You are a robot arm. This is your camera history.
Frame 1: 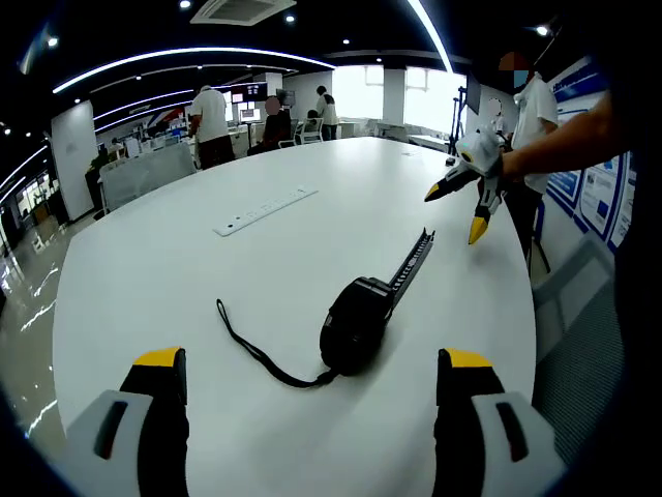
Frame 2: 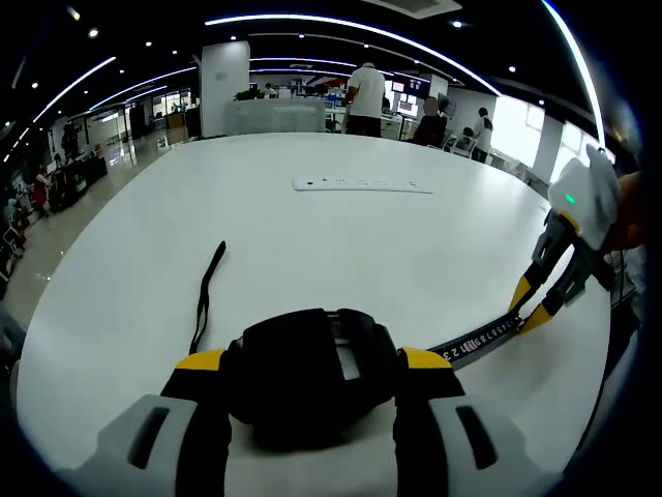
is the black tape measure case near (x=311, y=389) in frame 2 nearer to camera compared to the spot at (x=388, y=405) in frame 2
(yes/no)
Yes.

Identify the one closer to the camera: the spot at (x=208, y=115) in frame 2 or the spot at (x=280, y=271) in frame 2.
The spot at (x=280, y=271) in frame 2.

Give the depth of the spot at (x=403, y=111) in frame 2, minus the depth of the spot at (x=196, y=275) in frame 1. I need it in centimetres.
276.2 cm.

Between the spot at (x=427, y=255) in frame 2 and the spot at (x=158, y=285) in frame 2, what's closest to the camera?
The spot at (x=158, y=285) in frame 2.

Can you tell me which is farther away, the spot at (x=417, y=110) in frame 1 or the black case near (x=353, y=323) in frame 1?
The spot at (x=417, y=110) in frame 1.

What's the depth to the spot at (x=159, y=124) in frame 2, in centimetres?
353.6 cm.

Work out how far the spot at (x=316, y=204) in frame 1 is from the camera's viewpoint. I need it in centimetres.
52.0 cm.

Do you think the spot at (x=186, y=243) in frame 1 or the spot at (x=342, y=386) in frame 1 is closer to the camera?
The spot at (x=342, y=386) in frame 1.

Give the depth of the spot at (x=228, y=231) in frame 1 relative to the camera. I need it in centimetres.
41.2 cm.

